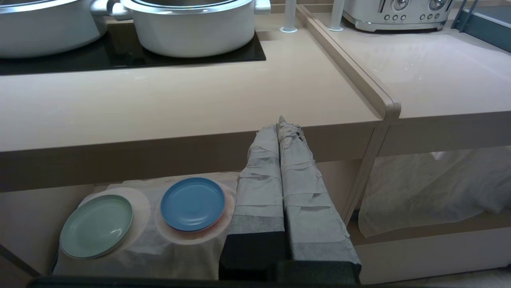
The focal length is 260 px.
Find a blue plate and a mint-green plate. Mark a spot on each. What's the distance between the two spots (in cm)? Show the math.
Blue plate: at (194, 198), depth ≈ 79.2 cm
Mint-green plate: at (98, 223), depth ≈ 73.0 cm
Gap in the image plane ≈ 26.8 cm
Depth gap = 79.2 - 73.0 = 6.2 cm
Straight-line distance = sqrt(gap in the image plane^2 + depth gap^2) = sqrt(26.8^2 + 6.2^2) = 27.5 cm
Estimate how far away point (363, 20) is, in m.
0.752
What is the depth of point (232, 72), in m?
0.564
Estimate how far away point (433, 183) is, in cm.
75.8
